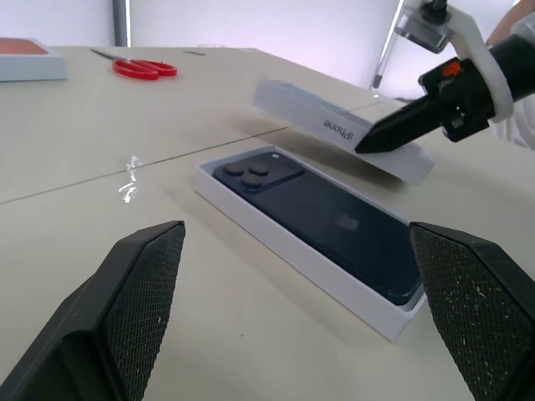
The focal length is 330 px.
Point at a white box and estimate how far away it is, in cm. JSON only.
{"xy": [316, 117], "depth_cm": 30.6}
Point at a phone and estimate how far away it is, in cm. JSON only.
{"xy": [349, 217], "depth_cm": 21.9}
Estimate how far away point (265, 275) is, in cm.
19.4
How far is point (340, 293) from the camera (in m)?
0.181
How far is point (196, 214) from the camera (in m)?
0.230
